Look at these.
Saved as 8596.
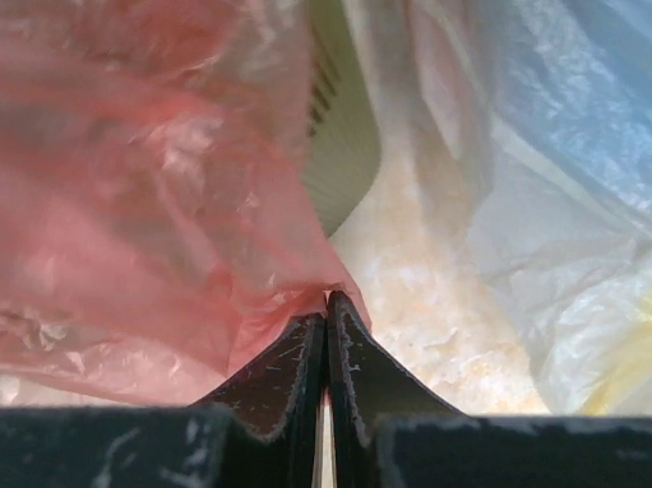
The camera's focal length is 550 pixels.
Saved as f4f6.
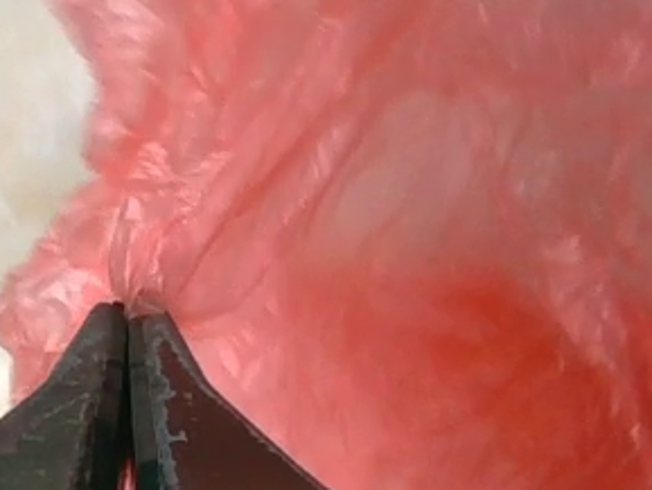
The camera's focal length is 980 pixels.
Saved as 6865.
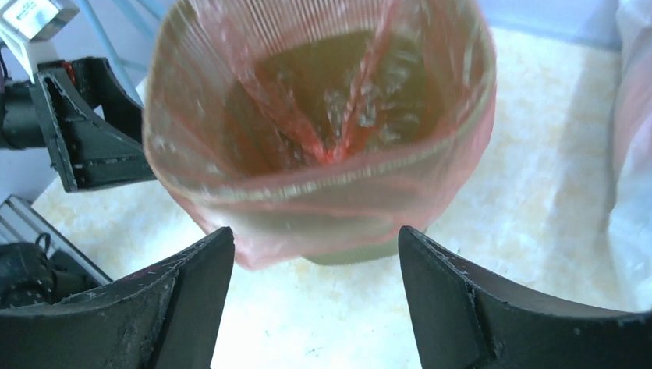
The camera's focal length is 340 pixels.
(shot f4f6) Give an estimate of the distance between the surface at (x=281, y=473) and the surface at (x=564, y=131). 186 mm
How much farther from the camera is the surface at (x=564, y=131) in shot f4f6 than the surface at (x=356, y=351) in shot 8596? 155 mm
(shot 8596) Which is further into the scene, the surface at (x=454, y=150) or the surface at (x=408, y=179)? The surface at (x=408, y=179)
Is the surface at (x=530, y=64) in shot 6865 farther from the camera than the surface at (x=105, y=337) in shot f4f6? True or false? True
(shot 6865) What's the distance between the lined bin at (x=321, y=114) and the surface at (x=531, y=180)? 305 mm
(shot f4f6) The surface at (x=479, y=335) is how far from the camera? 256 mm
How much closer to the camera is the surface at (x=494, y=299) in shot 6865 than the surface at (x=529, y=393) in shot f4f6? 178 mm
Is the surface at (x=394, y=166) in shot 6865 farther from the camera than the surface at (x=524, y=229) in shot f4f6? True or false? False
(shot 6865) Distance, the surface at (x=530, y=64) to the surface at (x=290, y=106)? 411 mm
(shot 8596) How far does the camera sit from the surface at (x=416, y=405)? 77 mm
